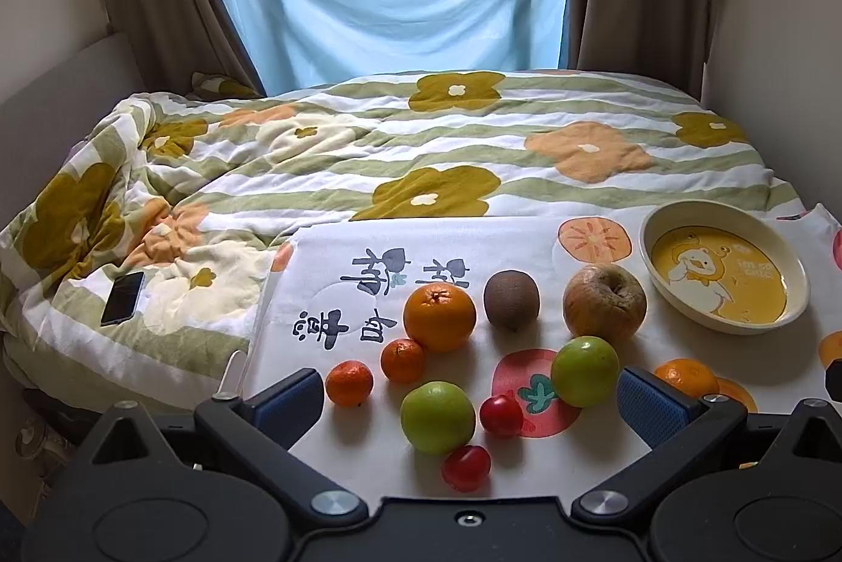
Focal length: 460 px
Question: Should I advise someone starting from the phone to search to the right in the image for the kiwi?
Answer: yes

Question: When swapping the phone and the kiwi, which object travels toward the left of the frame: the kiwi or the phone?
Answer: the kiwi

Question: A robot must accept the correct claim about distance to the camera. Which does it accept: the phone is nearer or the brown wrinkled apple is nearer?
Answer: the brown wrinkled apple is nearer

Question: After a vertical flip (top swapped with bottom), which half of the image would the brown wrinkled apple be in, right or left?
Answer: right

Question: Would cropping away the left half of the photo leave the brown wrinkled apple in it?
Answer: yes

